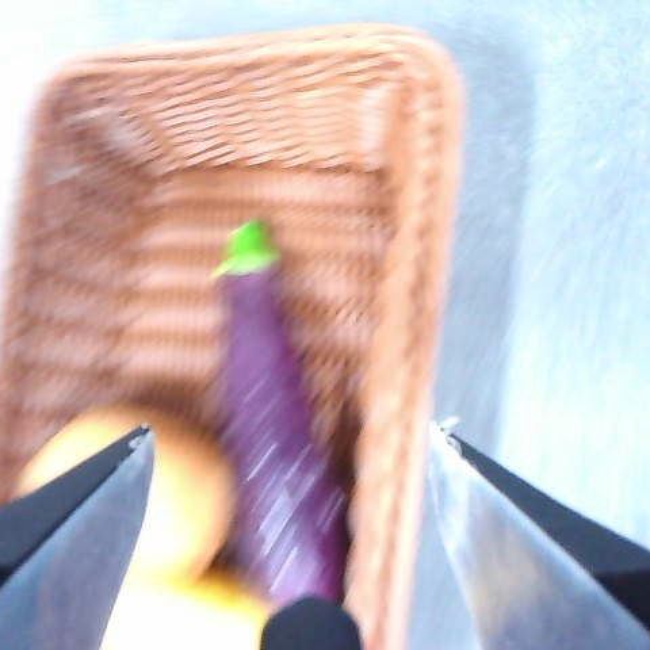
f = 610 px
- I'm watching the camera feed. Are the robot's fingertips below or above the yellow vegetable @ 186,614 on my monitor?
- The robot's fingertips appear above the yellow vegetable @ 186,614 in the picture.
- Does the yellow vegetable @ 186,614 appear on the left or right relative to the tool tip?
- Looks like left.
